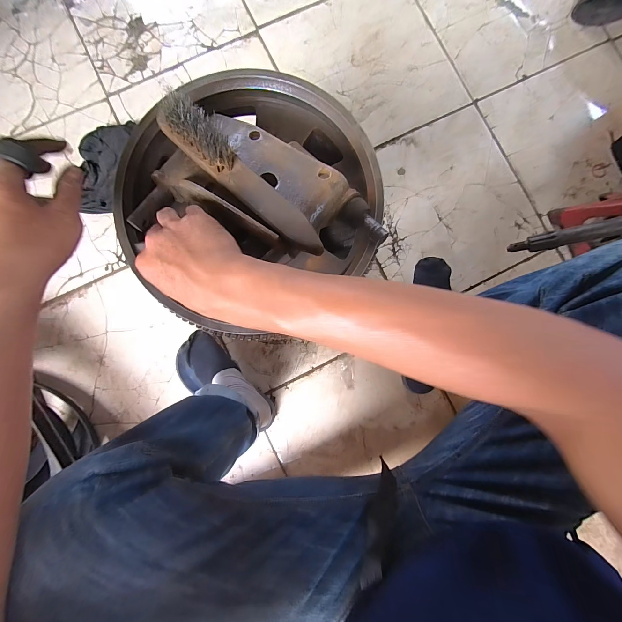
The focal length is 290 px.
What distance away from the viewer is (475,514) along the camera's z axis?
1.102 feet

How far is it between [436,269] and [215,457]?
1.815ft

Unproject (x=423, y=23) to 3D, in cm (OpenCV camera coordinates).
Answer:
(27.8, -71.0, 72.9)

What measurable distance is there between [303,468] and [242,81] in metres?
0.690

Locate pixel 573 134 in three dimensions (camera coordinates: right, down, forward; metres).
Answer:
(0.639, -0.430, 0.717)

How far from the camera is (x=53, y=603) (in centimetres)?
17.5

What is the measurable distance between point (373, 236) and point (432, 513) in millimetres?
328

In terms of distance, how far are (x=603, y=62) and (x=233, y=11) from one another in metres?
0.920

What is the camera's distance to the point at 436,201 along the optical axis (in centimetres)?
70.6

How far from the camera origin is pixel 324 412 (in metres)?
0.664

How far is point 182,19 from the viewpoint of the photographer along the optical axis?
713mm

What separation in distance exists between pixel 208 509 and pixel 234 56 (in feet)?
3.038

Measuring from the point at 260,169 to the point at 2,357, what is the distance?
0.262 metres

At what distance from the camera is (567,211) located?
67.9 cm

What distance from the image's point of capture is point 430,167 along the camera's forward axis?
0.711 m

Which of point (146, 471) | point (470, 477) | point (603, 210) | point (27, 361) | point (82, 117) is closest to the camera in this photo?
point (27, 361)

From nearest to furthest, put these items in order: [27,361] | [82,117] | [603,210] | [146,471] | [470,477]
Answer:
1. [27,361]
2. [146,471]
3. [470,477]
4. [603,210]
5. [82,117]

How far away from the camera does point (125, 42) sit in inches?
28.24

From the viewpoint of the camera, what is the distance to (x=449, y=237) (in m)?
0.700

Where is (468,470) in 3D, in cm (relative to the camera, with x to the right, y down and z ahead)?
(18.4, 18.6, 34.5)

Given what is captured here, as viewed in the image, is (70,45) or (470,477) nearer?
(470,477)

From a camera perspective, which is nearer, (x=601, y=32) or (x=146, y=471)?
(x=146, y=471)
